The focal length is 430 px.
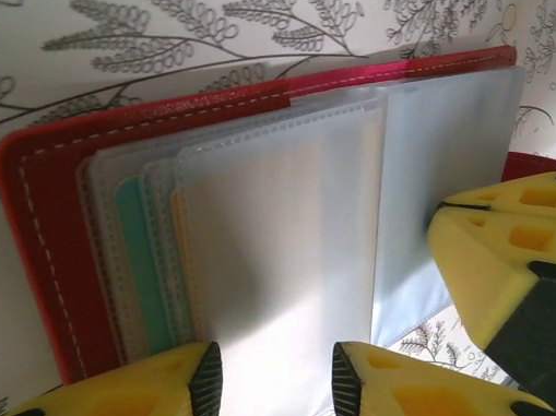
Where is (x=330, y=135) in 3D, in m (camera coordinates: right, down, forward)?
(0.012, -0.016, 0.097)

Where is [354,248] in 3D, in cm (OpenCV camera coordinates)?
(2.1, 1.1, 11.8)

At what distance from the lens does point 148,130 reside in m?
0.079

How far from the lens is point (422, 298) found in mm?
157

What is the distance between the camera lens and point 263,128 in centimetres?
8.6

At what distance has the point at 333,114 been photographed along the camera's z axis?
96mm

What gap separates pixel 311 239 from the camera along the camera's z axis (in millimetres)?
105

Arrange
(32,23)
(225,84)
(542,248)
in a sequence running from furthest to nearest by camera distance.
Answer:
(542,248) → (225,84) → (32,23)

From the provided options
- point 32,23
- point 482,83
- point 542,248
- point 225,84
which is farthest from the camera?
point 482,83

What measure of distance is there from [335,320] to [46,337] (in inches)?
2.94

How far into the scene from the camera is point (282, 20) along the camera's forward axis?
0.091 meters

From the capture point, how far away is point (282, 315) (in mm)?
107

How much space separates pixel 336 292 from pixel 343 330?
1.6 cm

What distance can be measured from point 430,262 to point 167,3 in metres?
0.120

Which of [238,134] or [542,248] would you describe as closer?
[238,134]

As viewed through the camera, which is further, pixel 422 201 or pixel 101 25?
pixel 422 201

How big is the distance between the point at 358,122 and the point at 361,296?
54 millimetres

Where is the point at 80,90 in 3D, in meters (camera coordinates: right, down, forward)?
(-0.034, -0.020, 0.071)

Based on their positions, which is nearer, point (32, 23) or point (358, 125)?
point (32, 23)

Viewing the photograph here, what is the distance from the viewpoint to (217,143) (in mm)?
80

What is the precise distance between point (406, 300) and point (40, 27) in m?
0.133

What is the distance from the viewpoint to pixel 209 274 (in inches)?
3.47

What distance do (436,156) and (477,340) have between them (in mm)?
55
